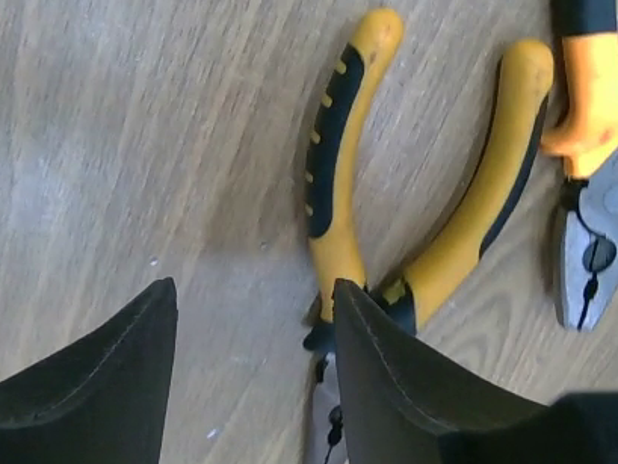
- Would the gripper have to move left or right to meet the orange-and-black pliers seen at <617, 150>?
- Right!
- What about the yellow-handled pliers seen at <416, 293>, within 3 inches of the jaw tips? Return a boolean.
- True
